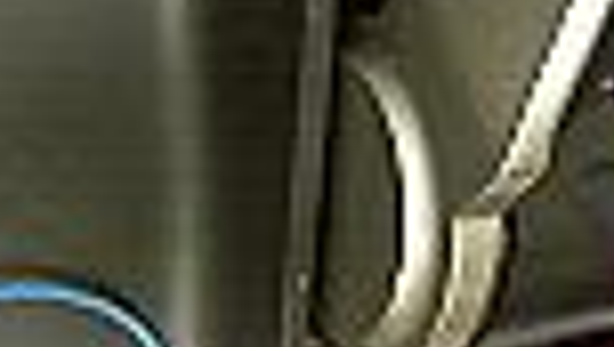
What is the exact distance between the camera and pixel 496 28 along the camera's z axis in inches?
7.38

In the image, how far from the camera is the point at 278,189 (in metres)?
0.240

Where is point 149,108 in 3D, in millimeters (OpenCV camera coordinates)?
(-52, -21, 249)

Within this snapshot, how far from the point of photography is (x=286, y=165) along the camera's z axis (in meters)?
0.236

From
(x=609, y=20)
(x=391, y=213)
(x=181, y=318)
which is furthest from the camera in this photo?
(x=181, y=318)

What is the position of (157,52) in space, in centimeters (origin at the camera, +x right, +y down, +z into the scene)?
(-4.9, -4.0, 24.8)

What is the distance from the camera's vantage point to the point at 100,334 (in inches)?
9.89

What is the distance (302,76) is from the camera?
8.95 inches

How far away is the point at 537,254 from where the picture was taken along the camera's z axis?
0.213m

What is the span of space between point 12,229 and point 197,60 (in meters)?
0.080

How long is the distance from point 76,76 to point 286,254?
0.088 m

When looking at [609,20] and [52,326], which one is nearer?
[609,20]

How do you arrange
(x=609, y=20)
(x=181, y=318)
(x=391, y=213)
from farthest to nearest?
(x=181, y=318), (x=391, y=213), (x=609, y=20)

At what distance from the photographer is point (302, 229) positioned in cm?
24.0

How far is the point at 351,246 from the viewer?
23.4cm

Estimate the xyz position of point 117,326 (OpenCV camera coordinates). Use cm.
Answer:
(-6.5, 5.3, 25.4)

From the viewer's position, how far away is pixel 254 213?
9.76 inches

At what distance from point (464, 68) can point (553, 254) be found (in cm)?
6.6

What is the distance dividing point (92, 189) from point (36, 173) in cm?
1.8

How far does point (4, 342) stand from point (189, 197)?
75mm

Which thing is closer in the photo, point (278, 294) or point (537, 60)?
point (537, 60)

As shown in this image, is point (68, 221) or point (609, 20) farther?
point (68, 221)

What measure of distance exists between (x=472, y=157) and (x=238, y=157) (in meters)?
0.086
